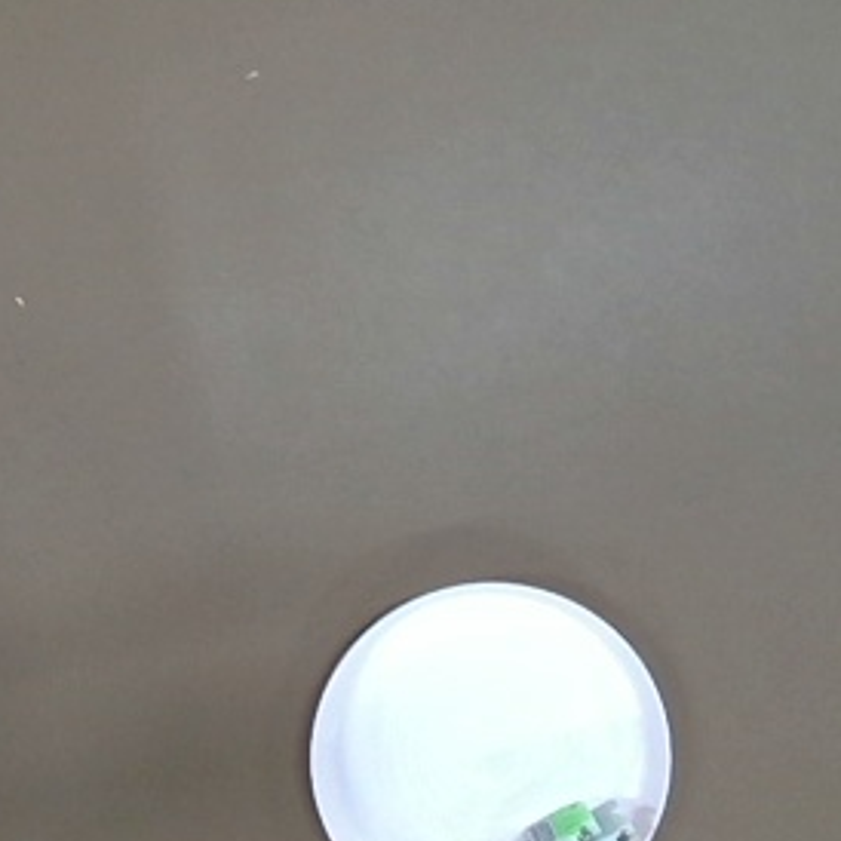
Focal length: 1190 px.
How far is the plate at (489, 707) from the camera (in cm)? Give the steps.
Actual span ~ 18.4 cm
Edges: (311, 759), (667, 759)
Span in pixels = 667 - 311 = 356 px
Distance from the camera = focal length * actual span / span in pixels = 1190 * 18.4 / 356 = 61.5 cm
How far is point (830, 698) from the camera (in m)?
0.620
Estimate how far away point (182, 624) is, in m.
0.630
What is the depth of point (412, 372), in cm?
61.8
